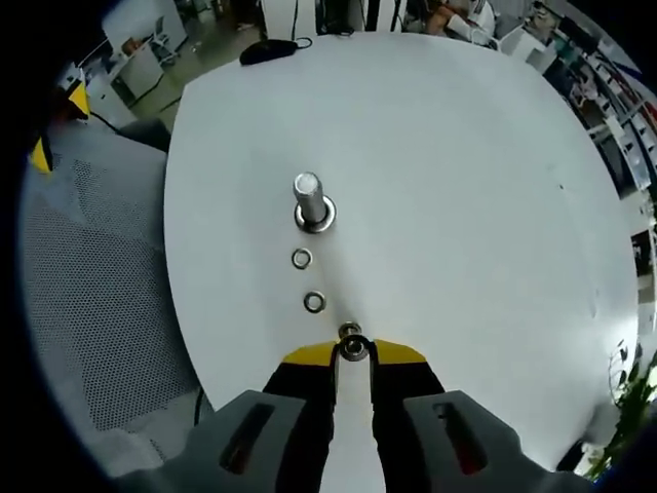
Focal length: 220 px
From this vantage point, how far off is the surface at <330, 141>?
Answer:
0.221 m
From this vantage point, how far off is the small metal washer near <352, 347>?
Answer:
0.116 m
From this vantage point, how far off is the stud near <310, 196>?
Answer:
0.137 m
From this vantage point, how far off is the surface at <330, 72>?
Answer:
0.256 m
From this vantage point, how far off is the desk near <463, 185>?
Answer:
0.213 m
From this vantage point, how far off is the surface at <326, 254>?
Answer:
0.193 m
